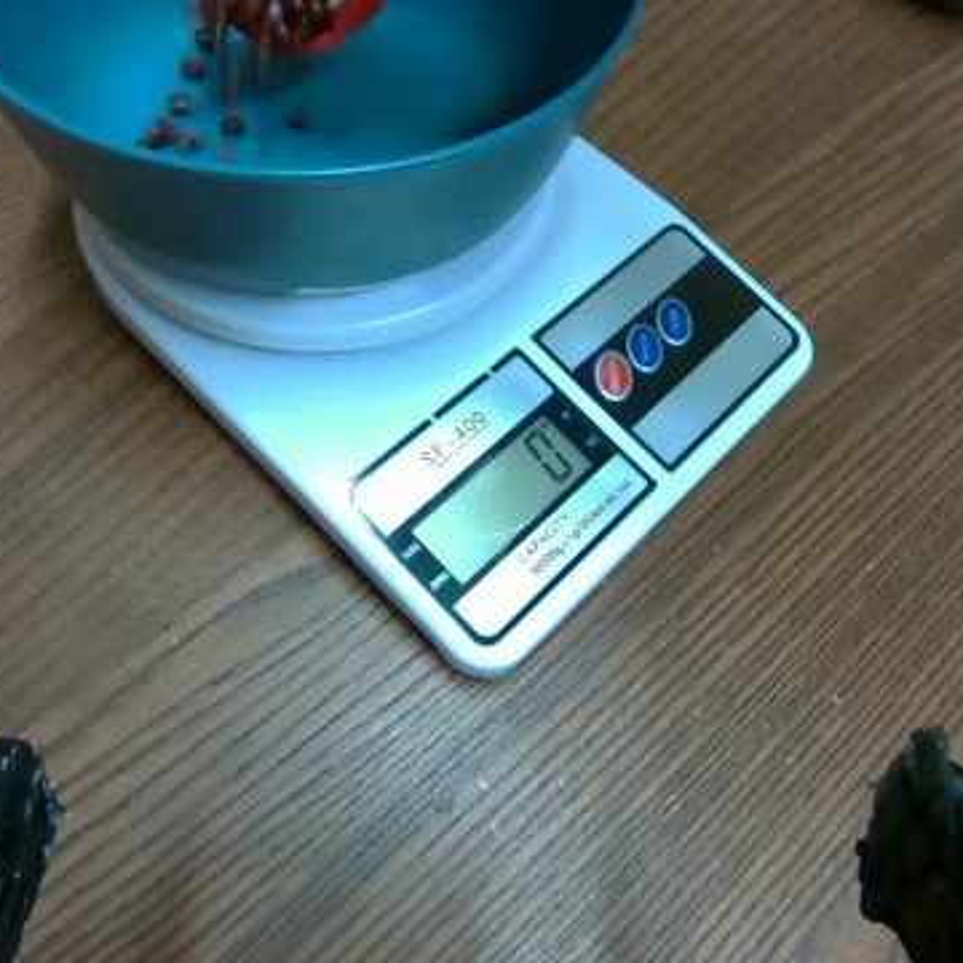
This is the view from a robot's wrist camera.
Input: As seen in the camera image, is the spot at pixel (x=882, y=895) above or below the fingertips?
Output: Below
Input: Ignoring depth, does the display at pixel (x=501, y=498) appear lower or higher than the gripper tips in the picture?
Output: Higher
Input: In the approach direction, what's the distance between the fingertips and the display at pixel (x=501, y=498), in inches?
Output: 5.3 inches
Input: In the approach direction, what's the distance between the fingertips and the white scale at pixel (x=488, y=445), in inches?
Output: 5.7 inches
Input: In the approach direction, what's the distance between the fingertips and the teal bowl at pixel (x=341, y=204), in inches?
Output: 4.4 inches
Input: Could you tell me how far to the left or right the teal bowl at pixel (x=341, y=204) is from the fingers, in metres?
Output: Left 0.027 metres
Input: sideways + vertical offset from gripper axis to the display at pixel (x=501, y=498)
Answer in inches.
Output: Right 0.3 inches, down 1.3 inches
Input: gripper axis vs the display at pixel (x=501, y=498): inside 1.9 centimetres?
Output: No
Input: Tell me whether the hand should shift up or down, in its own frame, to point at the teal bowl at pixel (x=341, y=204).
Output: Up
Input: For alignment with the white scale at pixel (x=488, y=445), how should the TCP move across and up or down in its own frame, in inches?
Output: Right 0.1 inches, down 0.9 inches
